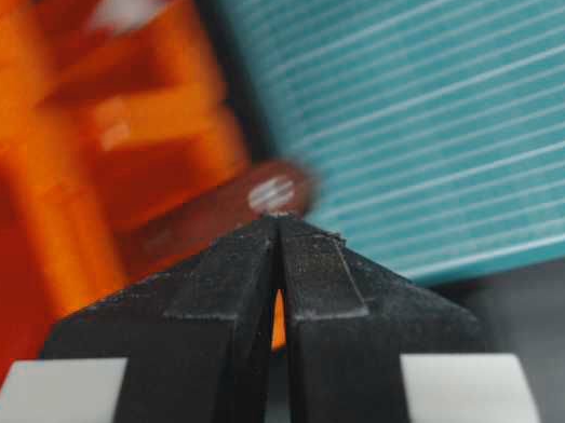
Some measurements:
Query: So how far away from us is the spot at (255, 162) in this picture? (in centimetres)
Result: 47.2 centimetres
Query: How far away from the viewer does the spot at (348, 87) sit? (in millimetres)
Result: 435 millimetres
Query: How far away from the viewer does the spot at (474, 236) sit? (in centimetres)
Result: 41.1 centimetres
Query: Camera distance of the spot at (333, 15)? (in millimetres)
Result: 436 millimetres
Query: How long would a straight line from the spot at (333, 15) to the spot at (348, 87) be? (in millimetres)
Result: 47 millimetres
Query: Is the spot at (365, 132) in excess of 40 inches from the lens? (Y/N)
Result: N
